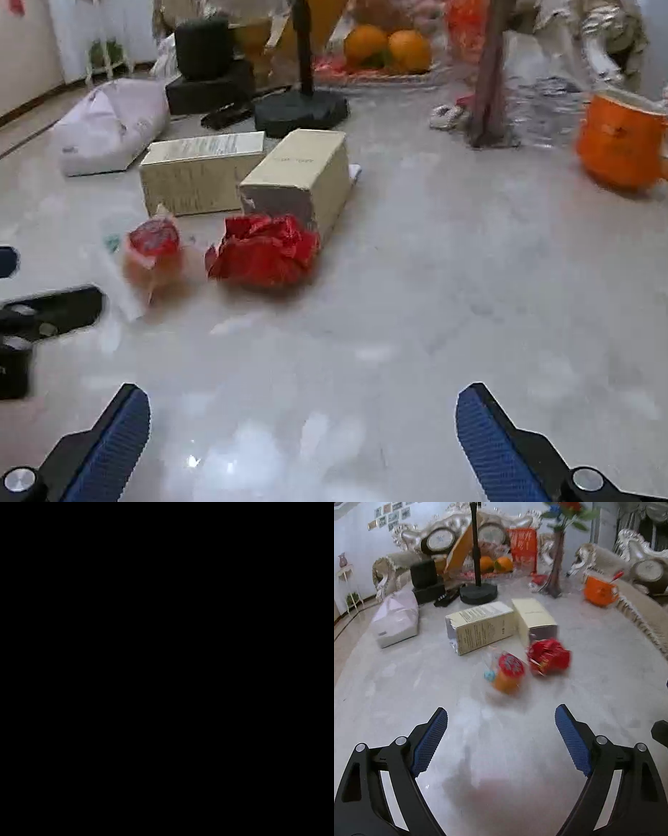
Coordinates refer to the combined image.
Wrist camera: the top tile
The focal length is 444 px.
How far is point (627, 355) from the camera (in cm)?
19.5
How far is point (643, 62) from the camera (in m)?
0.941
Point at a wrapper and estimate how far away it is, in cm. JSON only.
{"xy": [265, 251], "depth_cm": 24.3}
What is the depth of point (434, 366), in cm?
20.7
